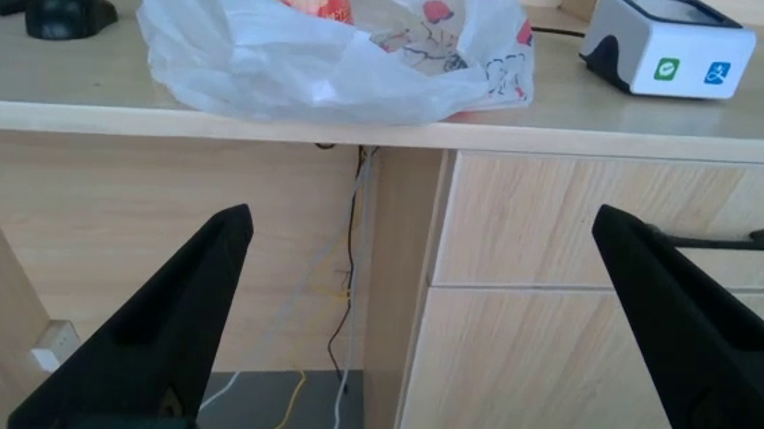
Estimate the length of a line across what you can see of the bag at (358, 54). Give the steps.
Real size ≈ 29.1 cm
Endpoints: (149, 54), (533, 54)
Size in the image = 533 - 149 = 384 px
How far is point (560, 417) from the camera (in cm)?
54.3
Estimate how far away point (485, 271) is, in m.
0.38
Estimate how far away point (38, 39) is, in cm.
37.1
